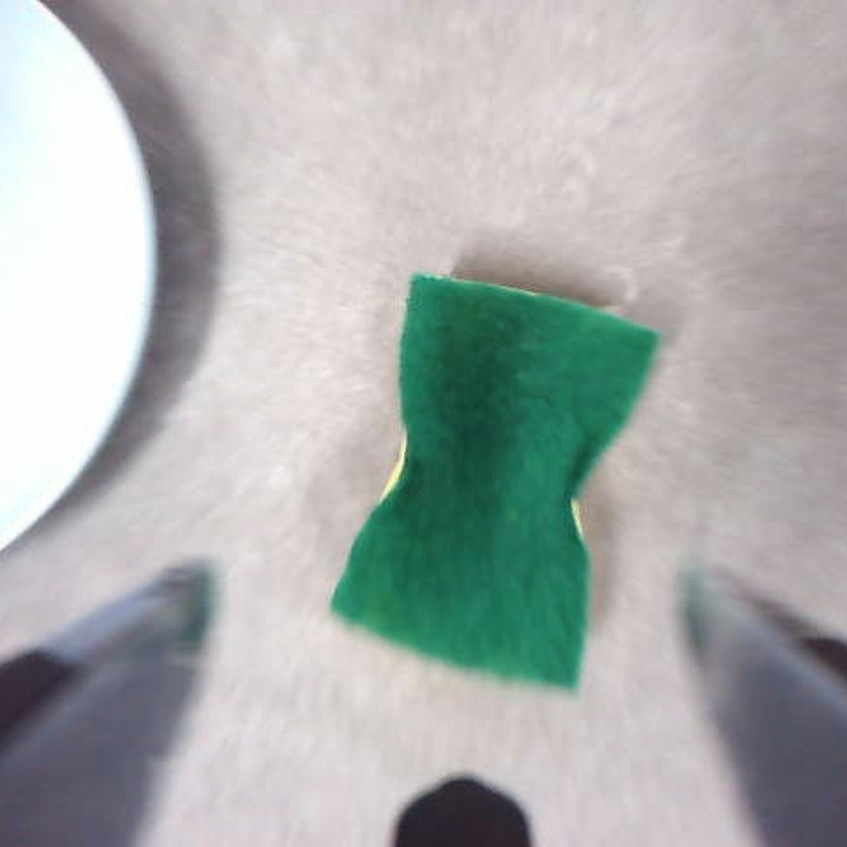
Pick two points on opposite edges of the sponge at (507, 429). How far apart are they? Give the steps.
Physical size ≈ 9.9 cm
Endpoints: (450, 661), (541, 294)
Size in the image = √((541 − 450)² + (661 − 294)²) = 378 px
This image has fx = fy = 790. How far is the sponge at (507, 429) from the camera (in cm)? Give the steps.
Distance from the camera = focal length × physical size ÷ size in the image = 790 × 9.9 ÷ 378 = 20.7 cm
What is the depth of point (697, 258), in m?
0.24
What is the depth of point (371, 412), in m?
0.25
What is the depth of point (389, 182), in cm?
25.0
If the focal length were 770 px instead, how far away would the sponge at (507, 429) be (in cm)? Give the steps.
Distance from the camera = focal length × physical size ÷ size in the image = 770 × 9.9 ÷ 378 = 20.2 cm
